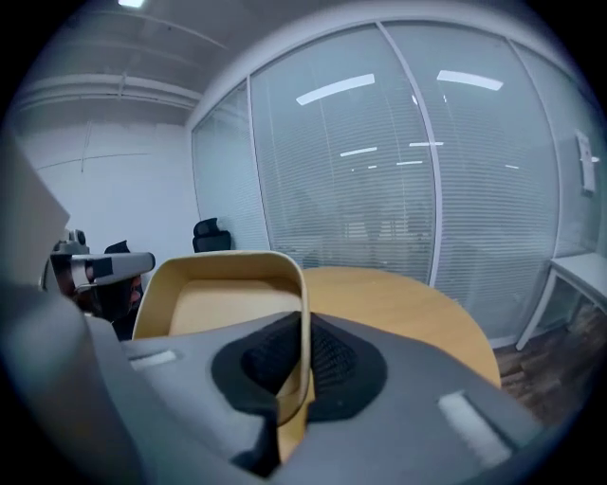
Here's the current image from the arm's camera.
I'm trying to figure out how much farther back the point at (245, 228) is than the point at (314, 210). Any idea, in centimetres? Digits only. 32
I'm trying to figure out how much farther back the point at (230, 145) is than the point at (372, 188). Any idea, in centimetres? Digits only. 36
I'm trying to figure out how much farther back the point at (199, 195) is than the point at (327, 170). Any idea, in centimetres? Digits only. 67
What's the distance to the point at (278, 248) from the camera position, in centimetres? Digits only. 109
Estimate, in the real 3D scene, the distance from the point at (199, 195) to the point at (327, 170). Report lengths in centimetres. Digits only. 155
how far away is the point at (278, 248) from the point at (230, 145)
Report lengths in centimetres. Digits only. 101
